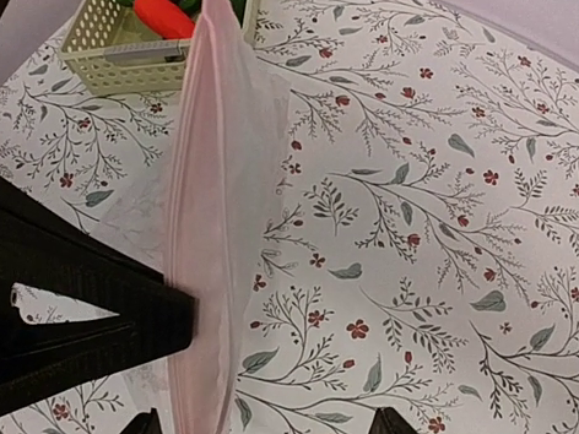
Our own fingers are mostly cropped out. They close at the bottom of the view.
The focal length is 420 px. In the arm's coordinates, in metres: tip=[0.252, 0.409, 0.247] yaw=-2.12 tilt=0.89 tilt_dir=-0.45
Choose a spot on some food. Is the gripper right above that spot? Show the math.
Food: pixel (163, 17)
Going straight down, the gripper lands at: (298, 410)
Gap right in the image ~ -0.127 m
Gap up in the image ~ 0.397 m
Image right, in the arm's axes = (cos(yaw), sin(yaw)) = (cos(-2.12), sin(-2.12)) = (-0.522, -0.853)
Image up, in the arm's axes = (-sin(yaw), cos(yaw)) = (0.853, -0.522)
Move = gap right * image right + gap up * image up = -0.127 * (-0.522, -0.853) + 0.397 * (0.853, -0.522) = (0.405, -0.099) m
Goal = tip + move = (0.252, 0.409) + (0.405, -0.099) = (0.657, 0.310) m
Distance to move = sqrt(0.405**2 + (-0.099)**2) = 0.417 m
Lined up (within 0.02 m)? 0.417 >= 0.02, so no
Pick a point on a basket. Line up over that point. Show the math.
Basket: pixel (112, 50)
Going straight down, the gripper lands at: (298, 410)
Gap right in the image ~ -0.162 m
Gap up in the image ~ 0.320 m
Image right, in the arm's axes = (cos(yaw), sin(yaw)) = (cos(-2.12), sin(-2.12)) = (-0.522, -0.853)
Image up, in the arm's axes = (-sin(yaw), cos(yaw)) = (0.853, -0.522)
Move = gap right * image right + gap up * image up = -0.162 * (-0.522, -0.853) + 0.320 * (0.853, -0.522) = (0.358, -0.029) m
Goal = tip + move = (0.252, 0.409) + (0.358, -0.029) = (0.610, 0.380) m
Distance to move = sqrt(0.358**2 + (-0.029)**2) = 0.359 m
Lined up to begin with (within 0.02 m)? 0.359 >= 0.02, so no
